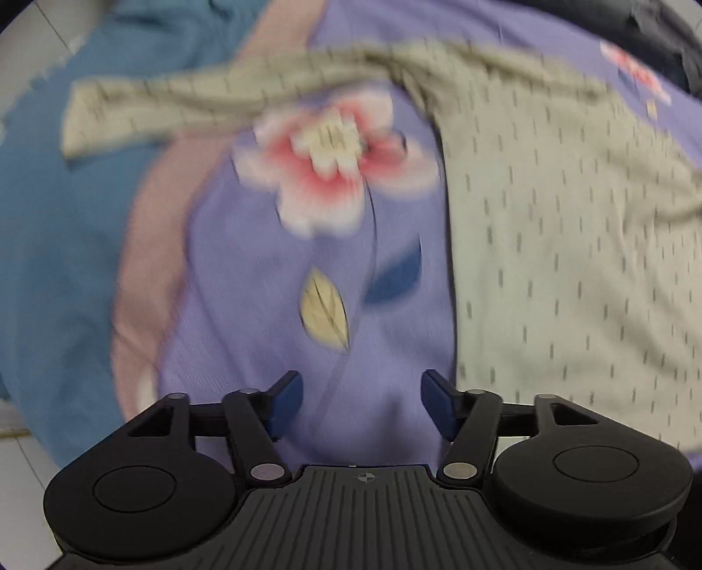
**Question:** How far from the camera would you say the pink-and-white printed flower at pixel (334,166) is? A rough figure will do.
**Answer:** Approximately 24 cm.

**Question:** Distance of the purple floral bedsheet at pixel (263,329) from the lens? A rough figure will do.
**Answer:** I'd say 20 cm.

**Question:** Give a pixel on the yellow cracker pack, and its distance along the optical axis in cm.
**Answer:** I can't see the yellow cracker pack here.

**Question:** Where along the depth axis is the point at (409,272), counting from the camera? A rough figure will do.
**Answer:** I'd estimate 22 cm.

